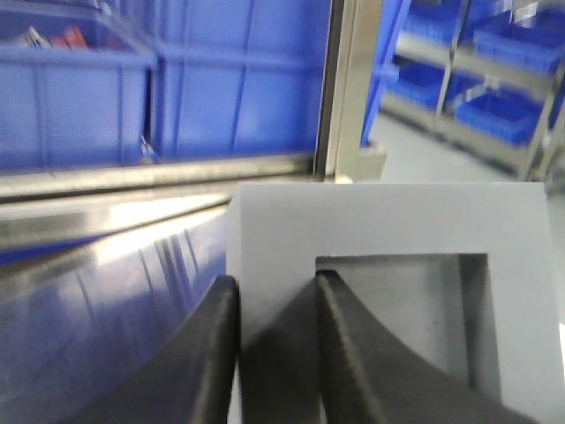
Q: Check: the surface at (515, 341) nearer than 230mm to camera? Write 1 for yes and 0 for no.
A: 1
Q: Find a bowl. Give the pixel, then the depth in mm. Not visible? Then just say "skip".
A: skip
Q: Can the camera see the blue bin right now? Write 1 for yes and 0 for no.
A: 1
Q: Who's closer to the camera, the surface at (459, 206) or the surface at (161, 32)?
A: The surface at (459, 206)
